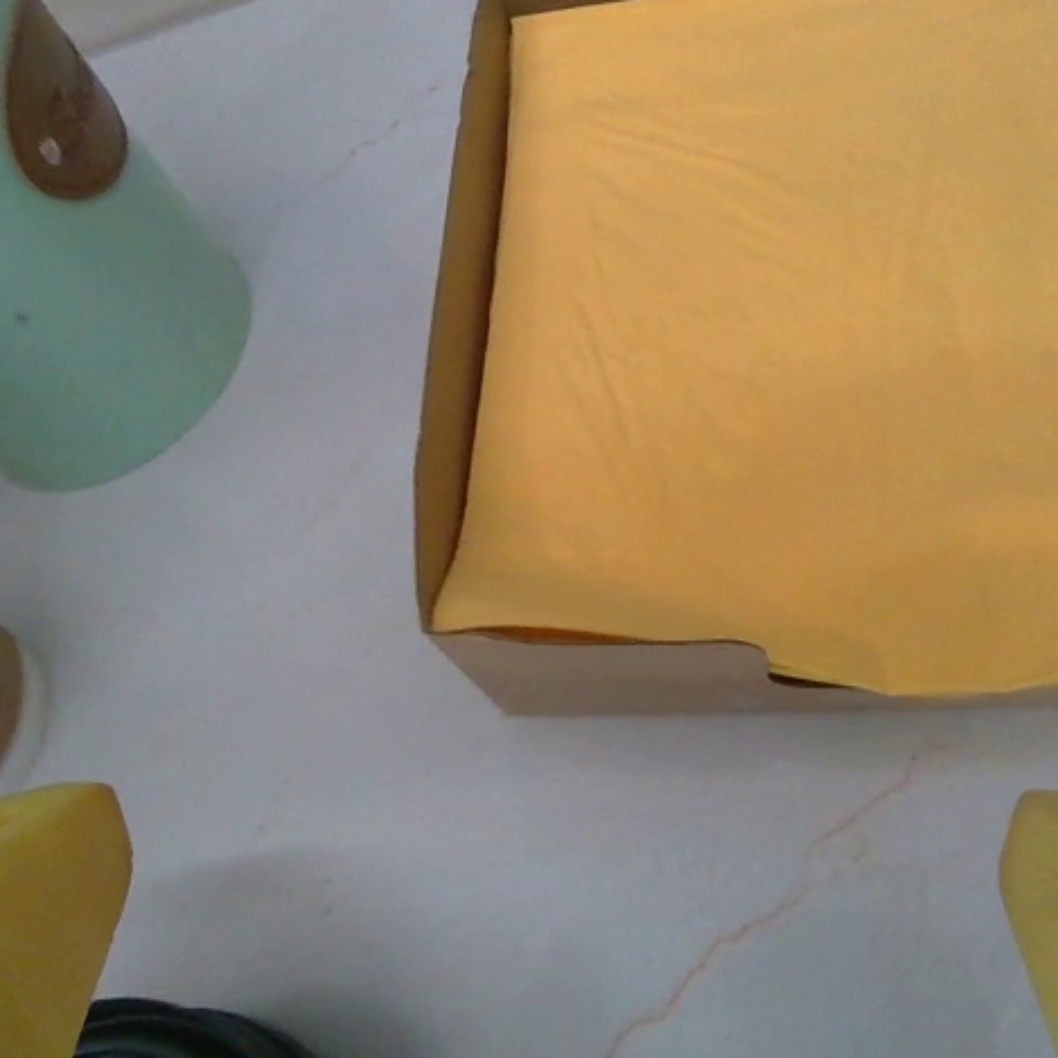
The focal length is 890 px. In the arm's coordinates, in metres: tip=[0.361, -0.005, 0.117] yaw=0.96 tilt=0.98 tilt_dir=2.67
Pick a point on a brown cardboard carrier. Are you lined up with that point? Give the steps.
Brown cardboard carrier: pixel (529, 675)
Going straight down, the gripper lands at: (669, 913)
Offset right in the picture ≈ -0.023 m
Offset up in the picture ≈ 0.041 m
Picture right, in the arm's axes = (cos(yaw), sin(yaw)) = (cos(0.96), sin(0.96)) = (0.574, 0.819)
Picture up, in the arm's axes = (-sin(yaw), cos(yaw)) = (-0.819, 0.574)
Move = offset right × picture right + offset up × picture up = -0.023 × (0.574, 0.819) + 0.041 × (-0.819, 0.574) = (-0.047, 0.005) m
Target = tip + move = (0.361, -0.005) + (-0.047, 0.005) = (0.314, 0.000) m
Distance to move = √((-0.047)² + 0.005²) = 0.047 m
Lined up (within 0.02 m)? 0.047 ≥ 0.02, so no
